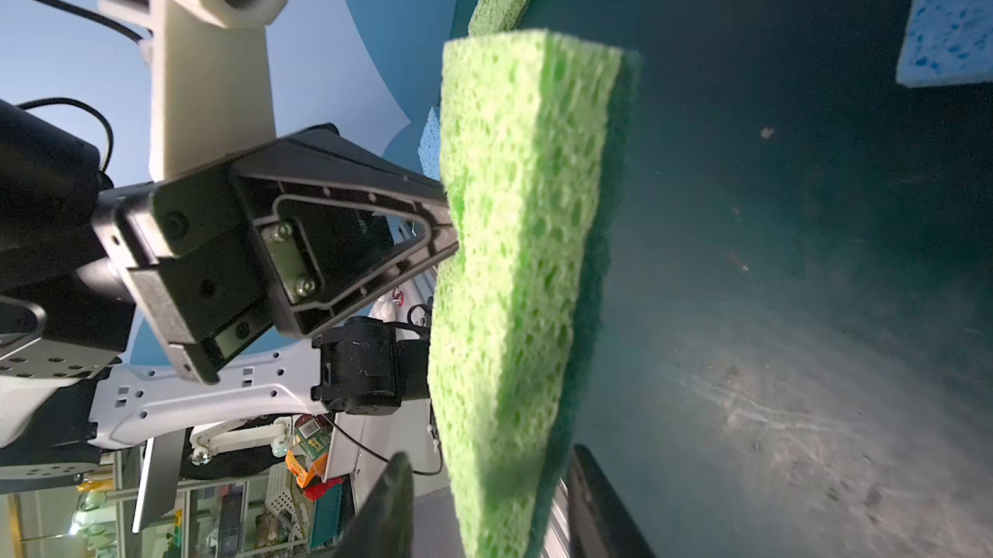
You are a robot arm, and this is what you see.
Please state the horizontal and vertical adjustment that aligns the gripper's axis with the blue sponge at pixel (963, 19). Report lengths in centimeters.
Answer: 16.3 centimeters to the right, 8.2 centimeters up.
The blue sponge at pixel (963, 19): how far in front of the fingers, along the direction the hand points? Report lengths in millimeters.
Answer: Approximately 92 millimeters.
